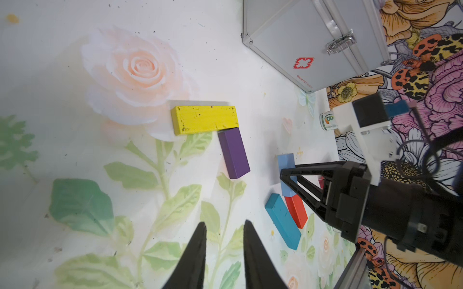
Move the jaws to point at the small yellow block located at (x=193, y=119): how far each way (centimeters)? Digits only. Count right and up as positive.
(-3.7, +2.4)
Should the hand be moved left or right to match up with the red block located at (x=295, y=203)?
right
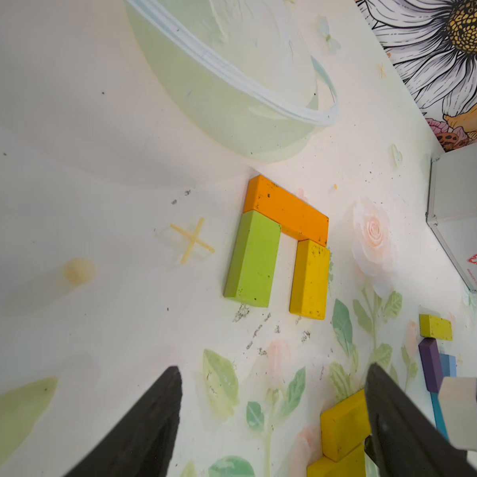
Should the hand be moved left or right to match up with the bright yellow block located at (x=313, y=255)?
right
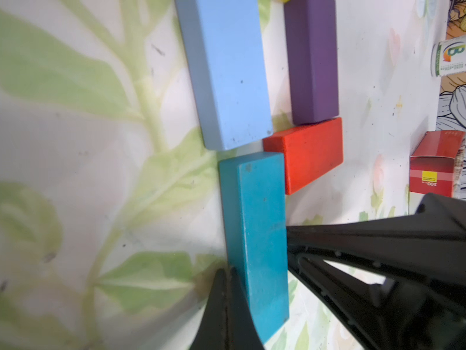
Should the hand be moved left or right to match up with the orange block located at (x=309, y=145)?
right
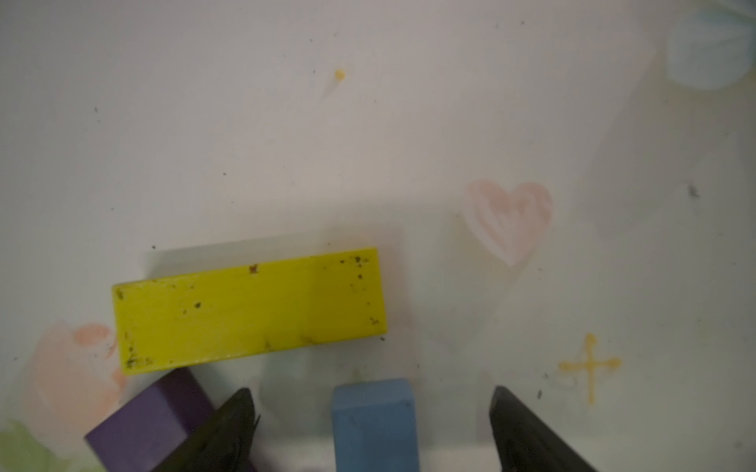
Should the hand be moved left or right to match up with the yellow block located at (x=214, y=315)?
left
